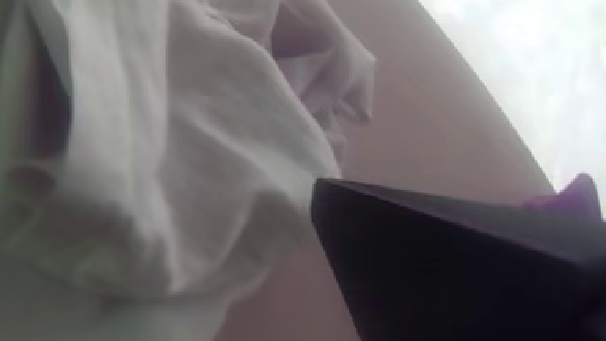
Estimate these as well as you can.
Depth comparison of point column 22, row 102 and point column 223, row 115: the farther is point column 223, row 115.
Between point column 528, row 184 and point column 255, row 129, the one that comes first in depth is point column 255, row 129.
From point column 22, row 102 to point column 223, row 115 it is 60 mm.
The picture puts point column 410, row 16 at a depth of 352 mm.
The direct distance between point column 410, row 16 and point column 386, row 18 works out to 25 mm.
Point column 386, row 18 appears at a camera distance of 337 mm.
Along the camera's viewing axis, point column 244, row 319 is 226 mm out.
